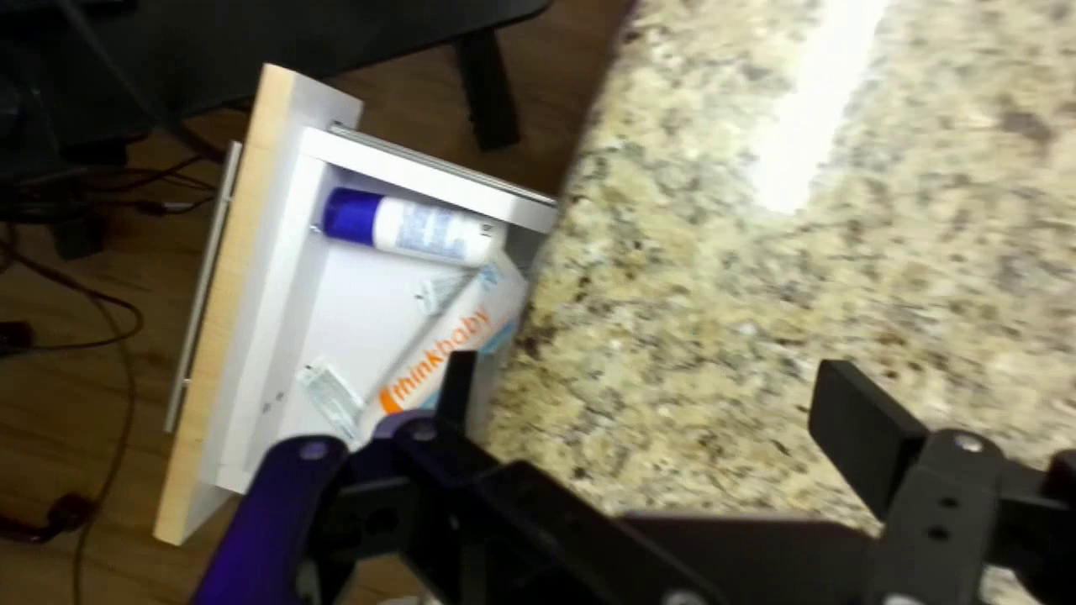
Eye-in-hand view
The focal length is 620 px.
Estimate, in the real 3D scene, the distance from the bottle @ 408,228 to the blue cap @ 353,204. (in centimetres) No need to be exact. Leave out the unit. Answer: 4
